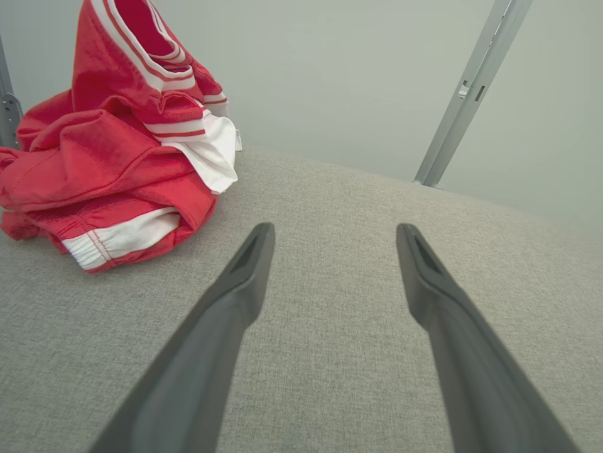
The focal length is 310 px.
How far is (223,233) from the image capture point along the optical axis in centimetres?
28.0

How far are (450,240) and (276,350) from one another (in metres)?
0.24

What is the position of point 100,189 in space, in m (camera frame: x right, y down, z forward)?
(-0.132, -0.024, 0.209)

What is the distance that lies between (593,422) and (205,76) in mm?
431

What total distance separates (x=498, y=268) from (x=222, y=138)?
0.31 metres

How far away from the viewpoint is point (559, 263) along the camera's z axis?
1.144ft

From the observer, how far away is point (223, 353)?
0.07 m

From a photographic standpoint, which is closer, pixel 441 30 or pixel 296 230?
pixel 296 230

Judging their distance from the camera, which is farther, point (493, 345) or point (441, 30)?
point (441, 30)

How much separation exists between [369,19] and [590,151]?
666 mm

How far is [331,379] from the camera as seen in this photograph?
0.20m

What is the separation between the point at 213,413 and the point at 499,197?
94.7 centimetres

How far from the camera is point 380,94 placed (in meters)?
0.66

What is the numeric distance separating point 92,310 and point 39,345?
3.1cm

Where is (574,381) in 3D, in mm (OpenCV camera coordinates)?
(217, 124, 223)

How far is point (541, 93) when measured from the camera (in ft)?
2.11

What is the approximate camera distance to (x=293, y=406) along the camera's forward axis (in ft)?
0.60

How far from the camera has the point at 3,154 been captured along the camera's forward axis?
0.22m

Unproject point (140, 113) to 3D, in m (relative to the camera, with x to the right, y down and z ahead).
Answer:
(-0.118, -0.083, 0.230)

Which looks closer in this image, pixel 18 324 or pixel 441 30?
pixel 18 324

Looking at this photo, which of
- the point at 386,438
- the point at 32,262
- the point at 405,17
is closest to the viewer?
the point at 386,438

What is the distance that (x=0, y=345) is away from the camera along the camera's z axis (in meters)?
0.18

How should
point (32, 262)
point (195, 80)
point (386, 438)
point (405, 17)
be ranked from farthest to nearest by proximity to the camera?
point (405, 17)
point (195, 80)
point (32, 262)
point (386, 438)
